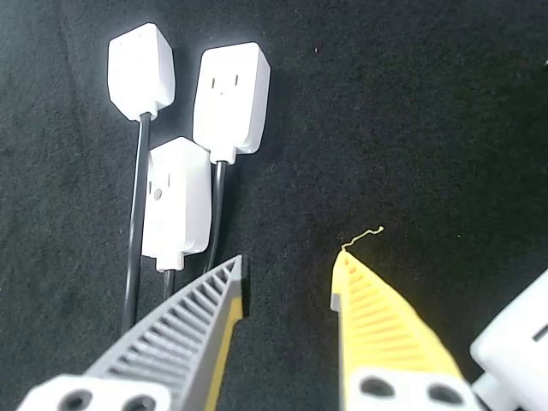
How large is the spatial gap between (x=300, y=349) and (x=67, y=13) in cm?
25.1

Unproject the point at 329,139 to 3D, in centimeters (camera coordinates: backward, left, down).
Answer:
(-17.2, -2.8, -2.6)

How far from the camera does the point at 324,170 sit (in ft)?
0.553

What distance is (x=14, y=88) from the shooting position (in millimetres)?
248

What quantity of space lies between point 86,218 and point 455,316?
17.2cm

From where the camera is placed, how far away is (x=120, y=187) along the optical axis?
20.0 cm

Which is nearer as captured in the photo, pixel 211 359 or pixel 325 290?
pixel 211 359

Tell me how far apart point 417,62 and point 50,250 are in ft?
0.649

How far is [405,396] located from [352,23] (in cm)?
16.9

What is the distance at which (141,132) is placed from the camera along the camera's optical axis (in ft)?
0.592

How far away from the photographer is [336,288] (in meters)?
0.107

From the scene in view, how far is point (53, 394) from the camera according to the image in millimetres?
69

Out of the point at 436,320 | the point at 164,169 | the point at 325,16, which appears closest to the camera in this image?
the point at 436,320

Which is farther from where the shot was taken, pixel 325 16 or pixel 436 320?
pixel 325 16

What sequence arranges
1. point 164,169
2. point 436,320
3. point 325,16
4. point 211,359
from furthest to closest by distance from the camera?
point 325,16, point 164,169, point 436,320, point 211,359

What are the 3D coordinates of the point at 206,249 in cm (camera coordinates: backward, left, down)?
(-17.0, 2.5, 2.2)

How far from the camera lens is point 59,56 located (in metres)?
0.244

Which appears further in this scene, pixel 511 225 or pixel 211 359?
pixel 511 225

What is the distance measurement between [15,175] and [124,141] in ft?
0.236

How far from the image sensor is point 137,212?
15.7cm

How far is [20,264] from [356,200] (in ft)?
0.568

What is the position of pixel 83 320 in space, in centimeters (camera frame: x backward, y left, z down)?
(-18.3, 8.5, 5.6)

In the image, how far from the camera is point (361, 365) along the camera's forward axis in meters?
0.078
